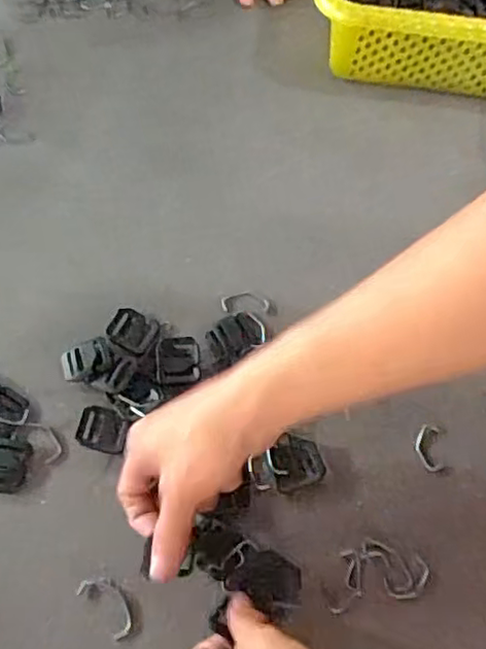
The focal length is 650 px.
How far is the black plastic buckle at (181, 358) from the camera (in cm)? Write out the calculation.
Opposite edges: (178, 336), (178, 385)
Physical size ≈ 3.5 cm
Size in pixels = 385 − 336 = 49 px
Depth = focal length × physical size / size in pixels = 650 × 3.5 / 49 = 46.4 cm
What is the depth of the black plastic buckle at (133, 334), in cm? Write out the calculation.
Opposite edges: (111, 319), (153, 343)
Physical size ≈ 3.6 cm
Size in pixels = √((153 − 111)² + (343 − 319)²) = 48 px
Depth = focal length × physical size / size in pixels = 650 × 3.6 / 48 = 48.8 cm
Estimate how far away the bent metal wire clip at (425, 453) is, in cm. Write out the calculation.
Opposite edges: (427, 424), (431, 473)
Physical size ≈ 3.4 cm
Size in pixels = √((431 − 427)² + (473 − 424)²) = 49 px
Depth = focal length × physical size / size in pixels = 650 × 3.4 / 49 = 45.1 cm
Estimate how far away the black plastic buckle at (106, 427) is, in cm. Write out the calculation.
Opposite edges: (78, 422), (126, 436)
Physical size ≈ 3.4 cm
Size in pixels = √((126 − 78)² + (436 − 422)²) = 50 px
Depth = focal length × physical size / size in pixels = 650 × 3.4 / 50 = 44.2 cm
